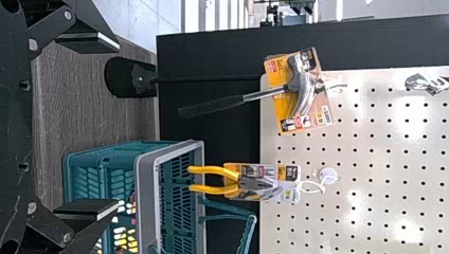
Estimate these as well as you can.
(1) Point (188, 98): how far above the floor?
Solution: Measured up from the floor, point (188, 98) is at 9.6 cm.
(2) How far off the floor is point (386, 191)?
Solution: Point (386, 191) is 51.1 cm above the floor.
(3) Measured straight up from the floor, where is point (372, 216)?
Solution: Relative to the floor, the height of point (372, 216) is 48.8 cm.
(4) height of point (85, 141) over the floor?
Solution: Point (85, 141) is 0.0 cm above the floor.
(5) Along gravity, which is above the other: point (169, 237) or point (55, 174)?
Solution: Of point (169, 237) and point (55, 174), point (169, 237) is higher.
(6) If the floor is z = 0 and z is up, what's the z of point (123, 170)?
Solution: Relative to the floor, the height of point (123, 170) is 10.0 cm.
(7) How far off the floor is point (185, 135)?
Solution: Measured up from the floor, point (185, 135) is at 8.4 cm.
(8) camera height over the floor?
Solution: The lens's height over the floor is 30.9 cm.
